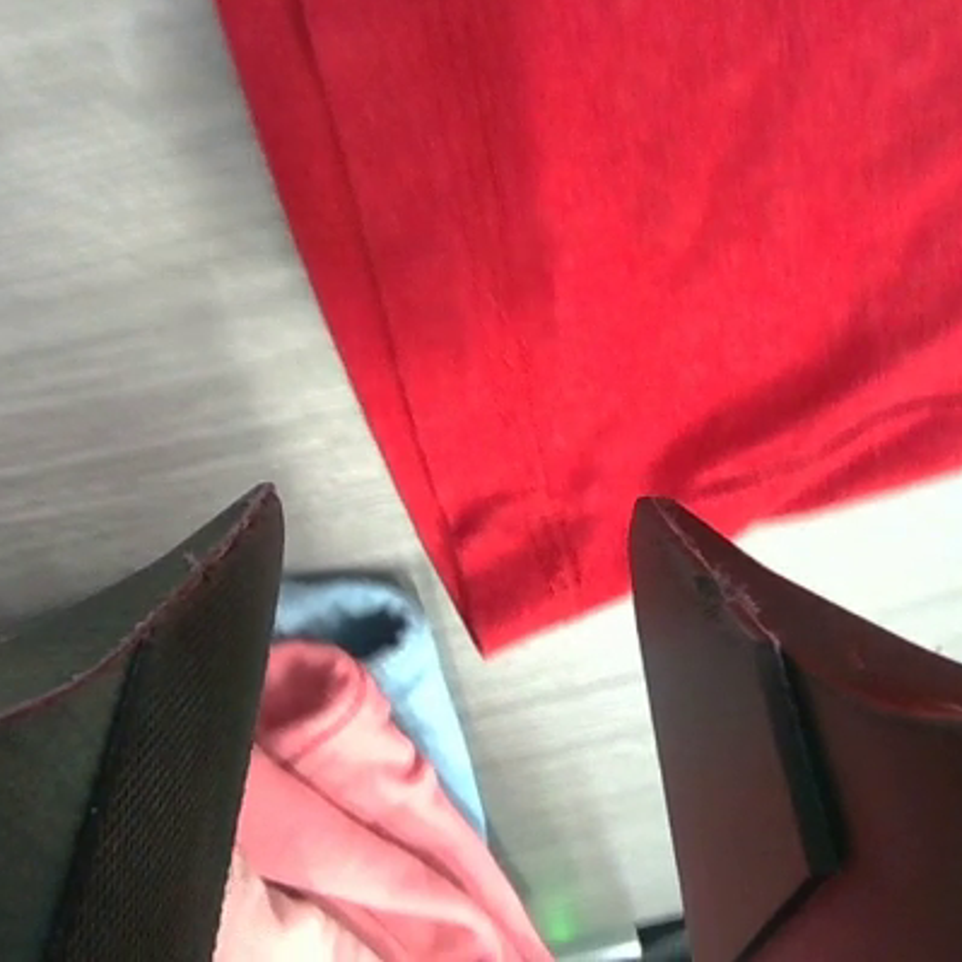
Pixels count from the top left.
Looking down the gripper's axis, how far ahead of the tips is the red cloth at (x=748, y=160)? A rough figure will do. ~6 cm
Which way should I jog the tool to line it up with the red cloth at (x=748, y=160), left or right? right
